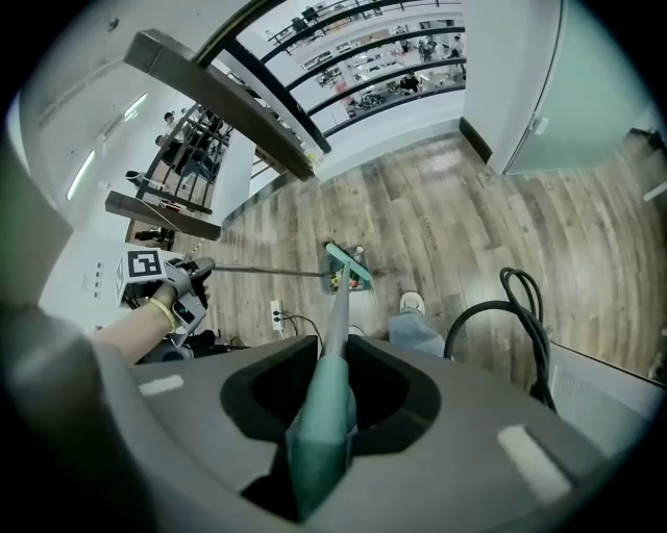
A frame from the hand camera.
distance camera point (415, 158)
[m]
Looks like 0.801 meters.
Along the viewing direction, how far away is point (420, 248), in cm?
73.4 centimeters.
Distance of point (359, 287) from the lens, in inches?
Around 33.4 inches.
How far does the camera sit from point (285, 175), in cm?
I'd estimate 131.3 centimeters.
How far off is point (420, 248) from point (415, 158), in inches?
Roughly 22.3 inches in a straight line.
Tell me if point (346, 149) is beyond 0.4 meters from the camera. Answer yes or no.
Yes
